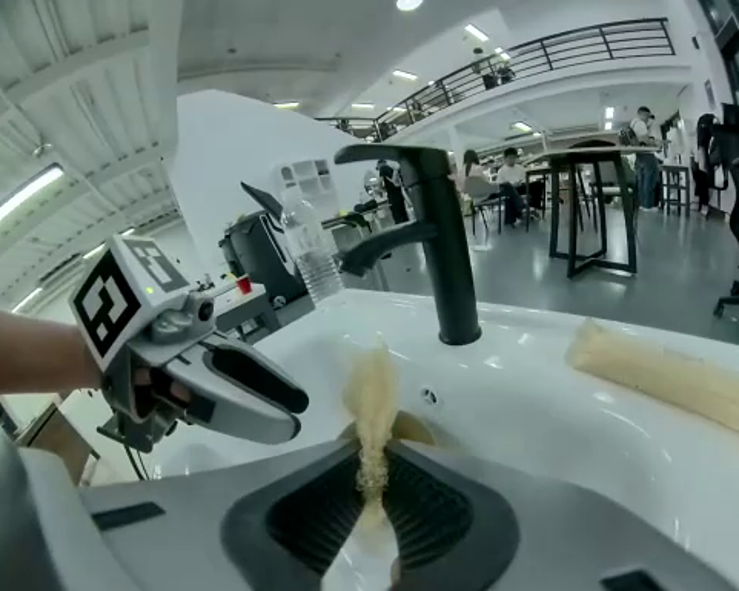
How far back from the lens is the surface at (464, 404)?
roughly 0.178 m
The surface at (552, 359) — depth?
roughly 0.154 m
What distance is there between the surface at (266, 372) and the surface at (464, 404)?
roughly 0.186 m
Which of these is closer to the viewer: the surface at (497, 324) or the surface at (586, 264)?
the surface at (497, 324)
